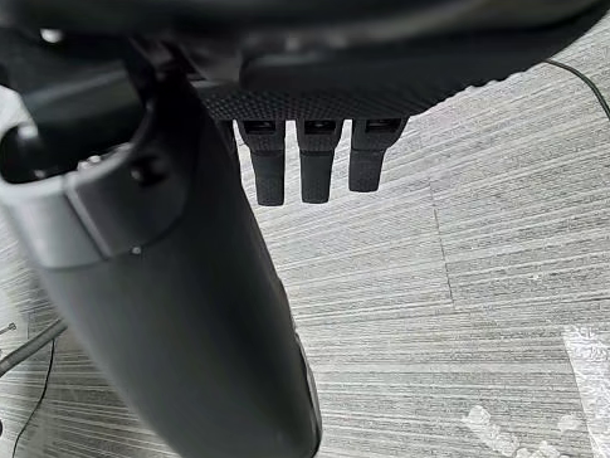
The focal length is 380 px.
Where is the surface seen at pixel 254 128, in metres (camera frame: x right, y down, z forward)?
(-0.016, -0.031, 0.118)

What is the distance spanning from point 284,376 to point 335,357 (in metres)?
0.710

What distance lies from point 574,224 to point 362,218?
327 millimetres

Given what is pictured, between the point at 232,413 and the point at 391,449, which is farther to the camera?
the point at 391,449

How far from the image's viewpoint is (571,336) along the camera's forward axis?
52.0 cm

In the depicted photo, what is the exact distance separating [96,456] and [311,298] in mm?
974

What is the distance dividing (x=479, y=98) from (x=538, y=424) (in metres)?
0.490

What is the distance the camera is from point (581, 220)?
525mm

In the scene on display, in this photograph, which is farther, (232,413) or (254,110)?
(254,110)

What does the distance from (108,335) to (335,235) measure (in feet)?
2.363

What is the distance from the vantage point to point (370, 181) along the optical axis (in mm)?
162

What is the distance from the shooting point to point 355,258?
732 mm

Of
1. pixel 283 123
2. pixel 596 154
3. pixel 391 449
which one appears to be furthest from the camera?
pixel 391 449

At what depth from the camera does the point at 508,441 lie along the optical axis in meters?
0.555

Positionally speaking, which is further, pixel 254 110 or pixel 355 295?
pixel 355 295

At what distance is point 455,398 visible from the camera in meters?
0.604

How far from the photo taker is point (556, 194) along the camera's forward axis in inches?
21.48

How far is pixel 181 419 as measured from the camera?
61 mm

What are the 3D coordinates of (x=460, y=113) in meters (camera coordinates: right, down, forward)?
(0.259, -0.191, 0.636)

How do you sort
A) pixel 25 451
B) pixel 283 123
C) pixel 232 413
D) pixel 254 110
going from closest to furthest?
pixel 232 413 → pixel 254 110 → pixel 283 123 → pixel 25 451

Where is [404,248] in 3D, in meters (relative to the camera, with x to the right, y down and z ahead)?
(0.174, 0.035, 0.674)

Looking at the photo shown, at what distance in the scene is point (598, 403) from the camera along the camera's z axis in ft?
1.632

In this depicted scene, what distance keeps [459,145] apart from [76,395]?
1432 mm
